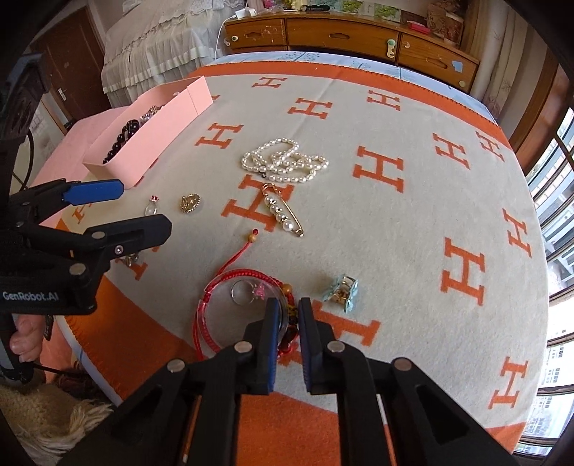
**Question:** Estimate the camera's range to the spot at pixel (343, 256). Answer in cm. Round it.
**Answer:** It's 14 cm away.

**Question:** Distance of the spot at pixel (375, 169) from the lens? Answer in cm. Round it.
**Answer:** The spot at pixel (375, 169) sits about 17 cm away.

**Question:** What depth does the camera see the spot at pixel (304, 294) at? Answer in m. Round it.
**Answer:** Roughly 0.13 m.

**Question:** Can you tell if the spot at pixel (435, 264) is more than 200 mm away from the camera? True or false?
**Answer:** False.

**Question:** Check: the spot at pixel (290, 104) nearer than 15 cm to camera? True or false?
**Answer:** False.

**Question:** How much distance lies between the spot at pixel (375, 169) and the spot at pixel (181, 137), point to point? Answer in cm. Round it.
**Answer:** The distance is about 23 cm.

